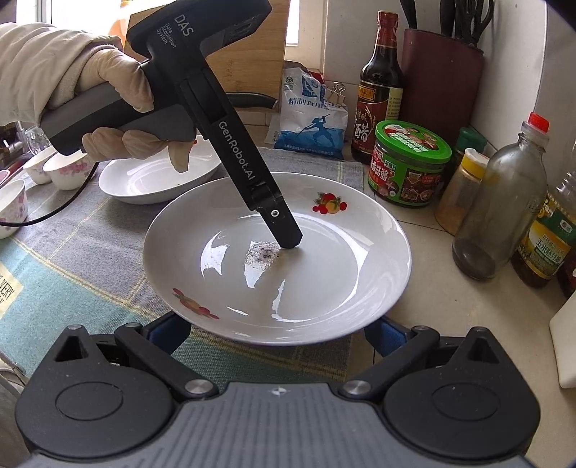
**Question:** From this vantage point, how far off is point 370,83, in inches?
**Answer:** around 12.2 inches

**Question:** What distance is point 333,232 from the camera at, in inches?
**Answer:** around 7.4 inches

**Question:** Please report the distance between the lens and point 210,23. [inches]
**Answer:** around 4.4 inches

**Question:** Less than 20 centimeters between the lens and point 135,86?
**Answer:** yes

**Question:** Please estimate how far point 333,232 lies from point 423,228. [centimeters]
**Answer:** around 16.2 centimeters

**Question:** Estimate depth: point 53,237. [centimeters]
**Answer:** around 25.6 centimeters

